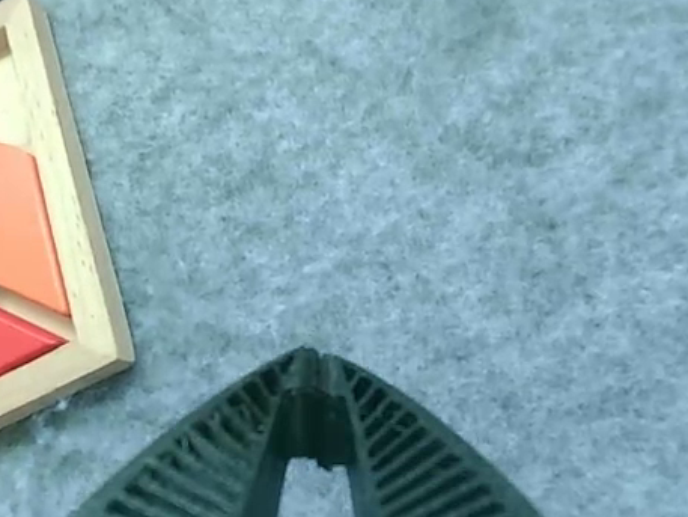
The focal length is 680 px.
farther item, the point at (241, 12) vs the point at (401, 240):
the point at (241, 12)
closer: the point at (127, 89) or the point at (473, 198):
the point at (473, 198)
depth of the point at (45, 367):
167 millimeters
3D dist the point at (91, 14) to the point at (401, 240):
122 millimeters
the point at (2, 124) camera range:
201 millimeters
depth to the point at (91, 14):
206 millimeters
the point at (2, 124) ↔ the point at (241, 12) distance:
78 millimeters
